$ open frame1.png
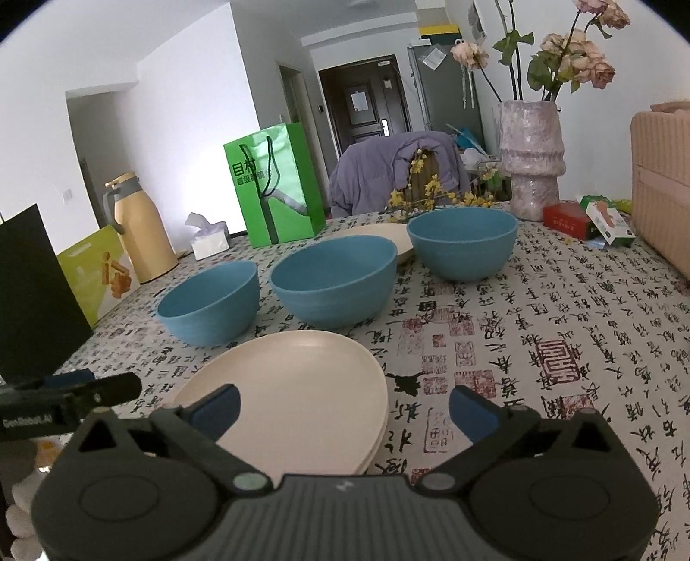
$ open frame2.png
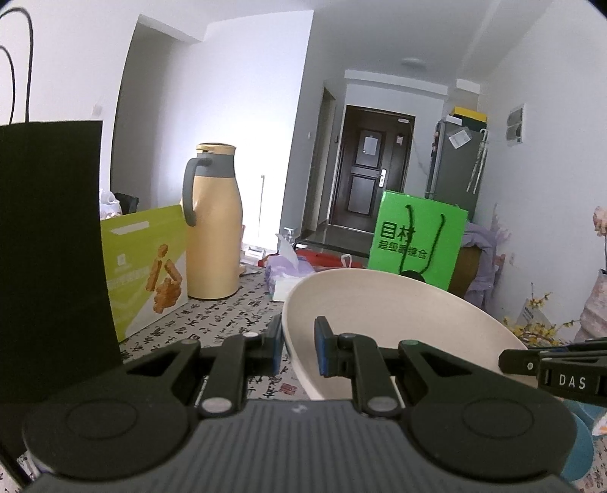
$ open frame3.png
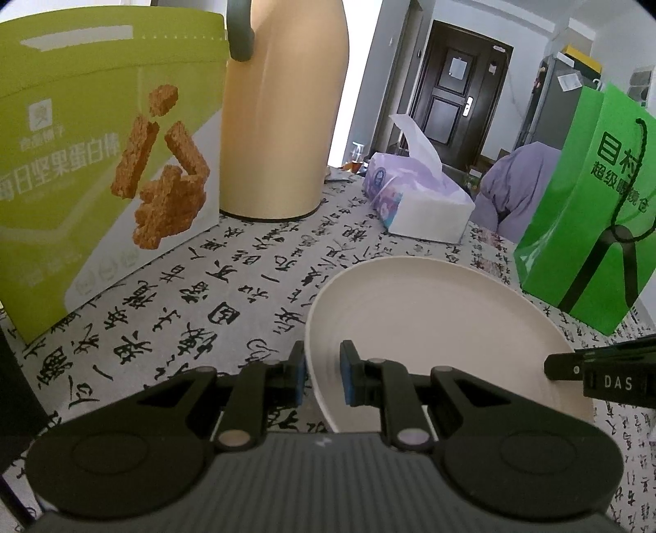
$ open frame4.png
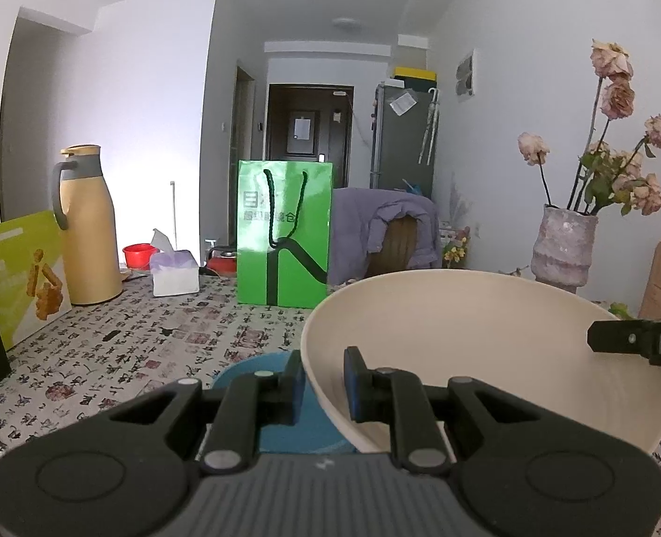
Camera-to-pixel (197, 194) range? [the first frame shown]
318.8 centimeters

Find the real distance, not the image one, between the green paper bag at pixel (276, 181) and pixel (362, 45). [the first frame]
487.0 centimeters

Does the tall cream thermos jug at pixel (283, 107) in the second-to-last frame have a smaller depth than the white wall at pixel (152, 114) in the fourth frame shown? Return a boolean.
True

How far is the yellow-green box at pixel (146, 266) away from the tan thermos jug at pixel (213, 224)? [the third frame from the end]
16.2 centimeters

